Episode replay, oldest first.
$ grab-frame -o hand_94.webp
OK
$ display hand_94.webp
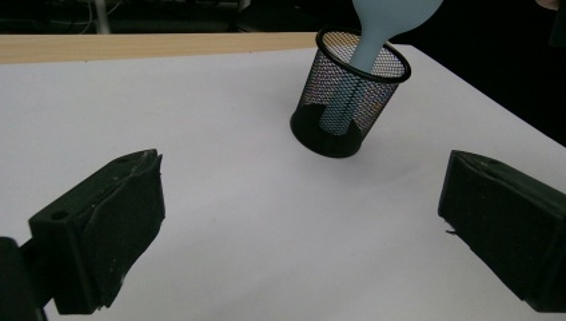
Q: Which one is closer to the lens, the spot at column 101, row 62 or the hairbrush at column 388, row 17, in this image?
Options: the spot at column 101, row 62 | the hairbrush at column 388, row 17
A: the hairbrush at column 388, row 17
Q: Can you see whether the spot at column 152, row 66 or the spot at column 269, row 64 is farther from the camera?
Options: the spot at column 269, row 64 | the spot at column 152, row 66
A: the spot at column 269, row 64
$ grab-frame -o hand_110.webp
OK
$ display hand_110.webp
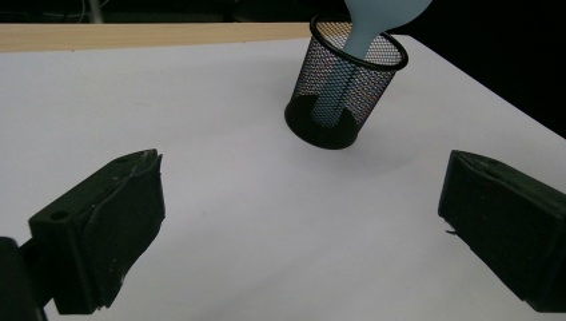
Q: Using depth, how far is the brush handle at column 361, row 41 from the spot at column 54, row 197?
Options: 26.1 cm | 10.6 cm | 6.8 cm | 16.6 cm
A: 26.1 cm
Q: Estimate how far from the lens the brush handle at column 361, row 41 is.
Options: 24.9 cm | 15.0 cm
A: 24.9 cm
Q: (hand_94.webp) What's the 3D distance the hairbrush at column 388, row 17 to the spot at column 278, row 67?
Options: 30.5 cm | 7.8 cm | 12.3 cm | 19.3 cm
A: 19.3 cm
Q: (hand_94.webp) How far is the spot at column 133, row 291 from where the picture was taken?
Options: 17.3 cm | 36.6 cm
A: 17.3 cm
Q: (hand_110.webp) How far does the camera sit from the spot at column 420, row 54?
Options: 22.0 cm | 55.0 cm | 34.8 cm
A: 55.0 cm
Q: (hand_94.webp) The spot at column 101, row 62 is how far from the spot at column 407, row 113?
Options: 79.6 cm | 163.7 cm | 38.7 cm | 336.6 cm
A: 38.7 cm
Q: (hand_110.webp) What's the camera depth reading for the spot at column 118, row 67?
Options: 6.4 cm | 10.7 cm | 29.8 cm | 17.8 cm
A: 29.8 cm
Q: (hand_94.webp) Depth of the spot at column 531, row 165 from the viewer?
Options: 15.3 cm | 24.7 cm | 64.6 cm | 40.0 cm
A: 40.0 cm
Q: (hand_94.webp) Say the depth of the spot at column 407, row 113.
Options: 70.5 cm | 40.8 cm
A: 40.8 cm
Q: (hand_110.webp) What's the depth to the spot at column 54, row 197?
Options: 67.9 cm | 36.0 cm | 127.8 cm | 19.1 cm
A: 19.1 cm
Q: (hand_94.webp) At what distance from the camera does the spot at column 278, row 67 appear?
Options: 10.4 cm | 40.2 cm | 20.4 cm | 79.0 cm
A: 40.2 cm
